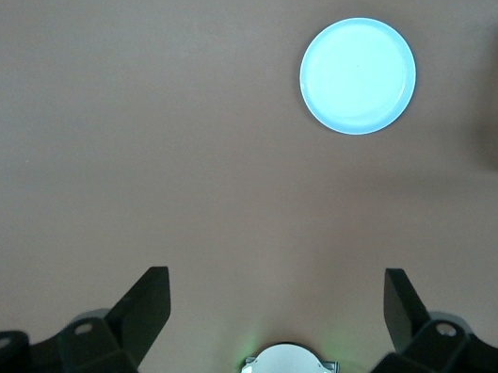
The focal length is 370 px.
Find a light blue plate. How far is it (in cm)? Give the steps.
Pixel: (358, 67)
Endpoints: (358, 18), (358, 134)
Apparent size = 134 - 18 = 116 px
True size ~ 18.4 cm
Depth = focal length * true size / apparent size = 370 * 18.4 / 116 = 58.7 cm
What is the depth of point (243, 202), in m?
0.665
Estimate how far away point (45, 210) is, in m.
0.693
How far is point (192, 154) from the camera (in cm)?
65.1
